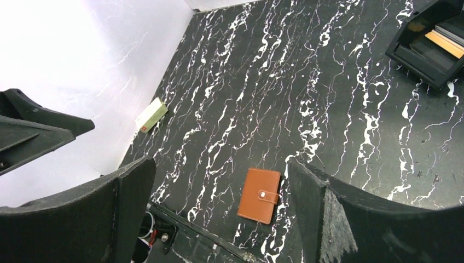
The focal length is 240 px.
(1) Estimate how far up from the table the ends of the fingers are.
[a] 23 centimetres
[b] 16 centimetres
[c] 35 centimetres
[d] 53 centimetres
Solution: c
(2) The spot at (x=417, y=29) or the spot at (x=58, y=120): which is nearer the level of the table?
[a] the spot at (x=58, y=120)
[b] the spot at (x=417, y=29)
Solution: b
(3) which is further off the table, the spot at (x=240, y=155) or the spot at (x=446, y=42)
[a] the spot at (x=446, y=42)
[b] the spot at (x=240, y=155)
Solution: a
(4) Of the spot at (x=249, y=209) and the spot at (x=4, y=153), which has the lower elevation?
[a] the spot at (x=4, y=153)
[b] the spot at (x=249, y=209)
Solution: b
